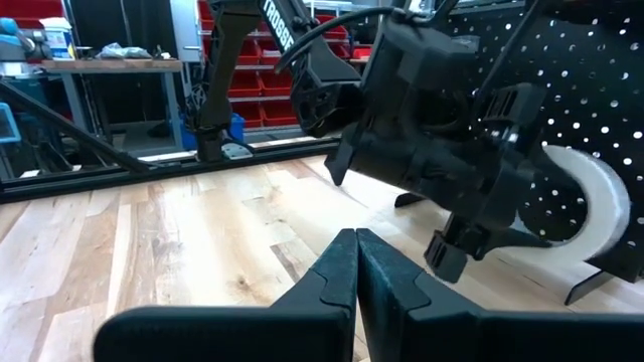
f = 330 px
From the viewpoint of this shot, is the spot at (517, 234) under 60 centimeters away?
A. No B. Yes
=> B
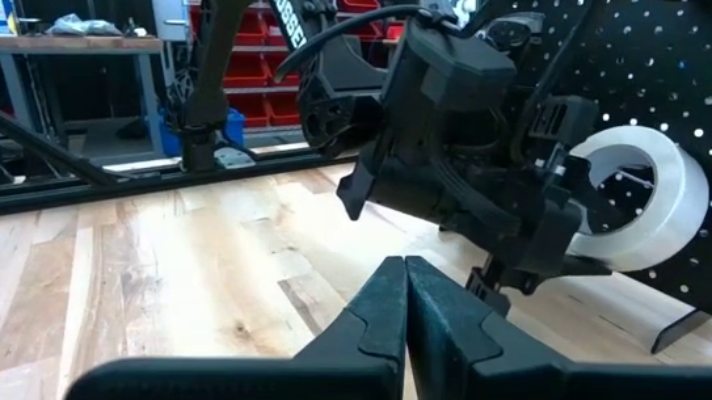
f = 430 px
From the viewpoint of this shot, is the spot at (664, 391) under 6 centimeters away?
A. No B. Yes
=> B
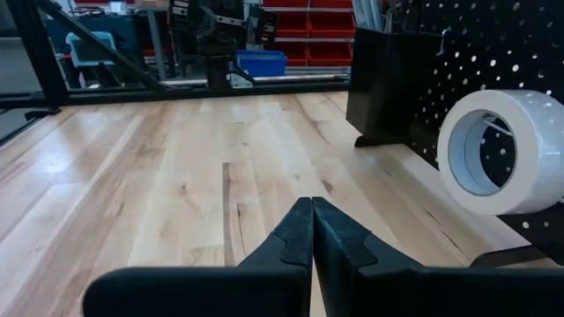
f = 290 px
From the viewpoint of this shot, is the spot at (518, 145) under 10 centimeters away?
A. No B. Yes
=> A
